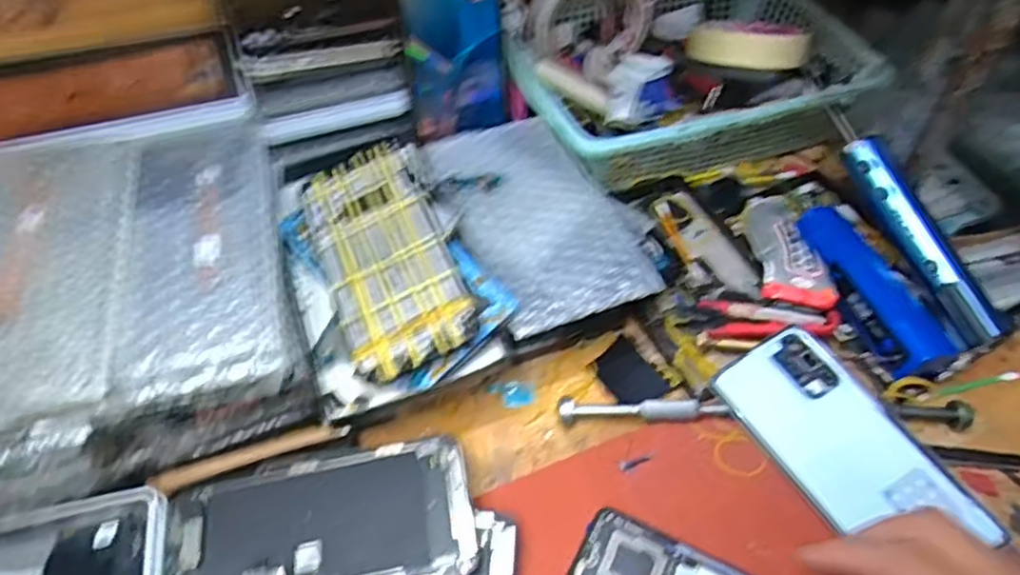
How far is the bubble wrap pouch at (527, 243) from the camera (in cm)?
44.9
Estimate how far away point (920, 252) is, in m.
0.45
